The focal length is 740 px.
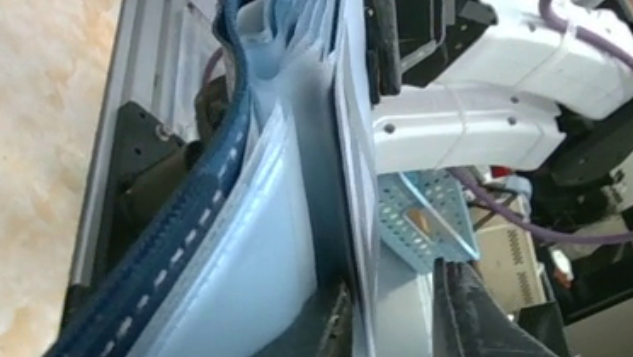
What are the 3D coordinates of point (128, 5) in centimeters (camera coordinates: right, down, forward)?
(-16.0, -15.0, 66.1)

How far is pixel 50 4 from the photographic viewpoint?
0.566 m

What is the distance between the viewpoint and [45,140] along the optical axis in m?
0.490

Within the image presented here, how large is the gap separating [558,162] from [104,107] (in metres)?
0.340

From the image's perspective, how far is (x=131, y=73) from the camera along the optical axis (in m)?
0.615

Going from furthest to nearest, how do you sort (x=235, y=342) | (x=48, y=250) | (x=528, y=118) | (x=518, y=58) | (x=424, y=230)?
(x=424, y=230)
(x=528, y=118)
(x=48, y=250)
(x=518, y=58)
(x=235, y=342)

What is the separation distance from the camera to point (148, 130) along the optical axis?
578 mm

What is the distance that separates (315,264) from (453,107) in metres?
0.371

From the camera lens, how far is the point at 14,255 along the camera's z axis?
426mm

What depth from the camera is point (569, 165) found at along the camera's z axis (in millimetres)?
535

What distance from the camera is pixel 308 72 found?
106 millimetres

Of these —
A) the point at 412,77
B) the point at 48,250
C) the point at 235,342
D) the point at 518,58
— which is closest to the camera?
the point at 235,342

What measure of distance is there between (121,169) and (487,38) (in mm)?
275

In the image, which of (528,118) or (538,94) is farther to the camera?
(528,118)

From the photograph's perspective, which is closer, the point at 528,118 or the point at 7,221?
the point at 7,221

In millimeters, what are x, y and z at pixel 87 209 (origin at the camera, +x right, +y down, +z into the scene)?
(-146, 20, 494)

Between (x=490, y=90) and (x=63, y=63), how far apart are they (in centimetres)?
30.3

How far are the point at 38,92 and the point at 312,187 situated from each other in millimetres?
437

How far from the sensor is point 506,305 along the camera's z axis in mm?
3115

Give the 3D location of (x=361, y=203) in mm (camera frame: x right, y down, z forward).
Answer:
(8, 4, 130)

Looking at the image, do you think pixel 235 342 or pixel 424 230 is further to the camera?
pixel 424 230

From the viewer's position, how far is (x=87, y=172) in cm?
51.4
